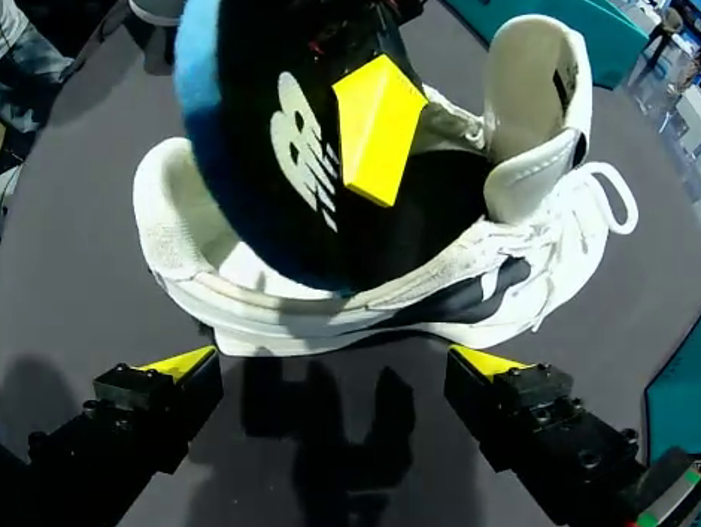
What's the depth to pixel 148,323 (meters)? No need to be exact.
0.18m

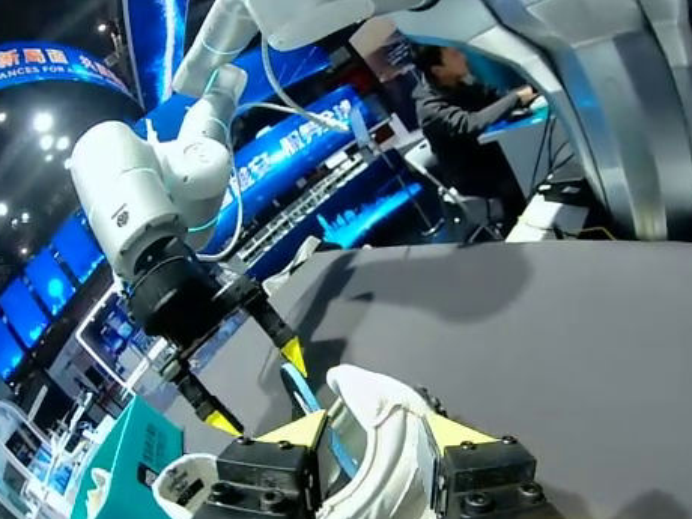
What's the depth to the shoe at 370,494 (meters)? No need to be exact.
0.14m

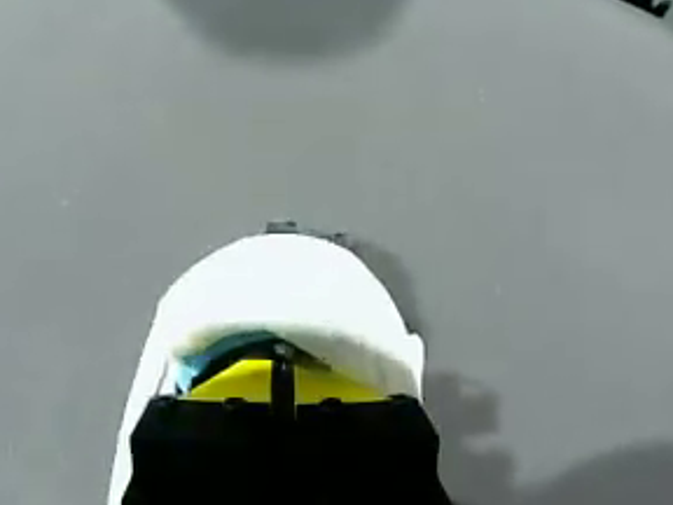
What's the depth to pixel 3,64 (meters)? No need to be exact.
0.23m

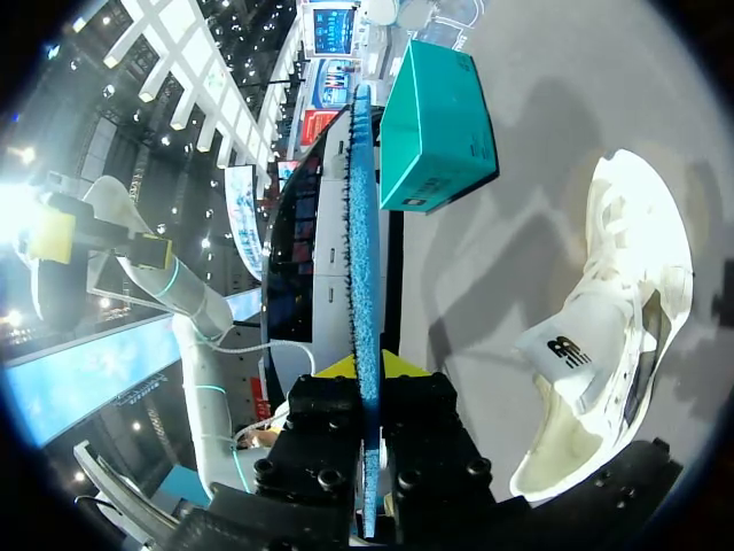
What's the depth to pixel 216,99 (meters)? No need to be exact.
4.66m

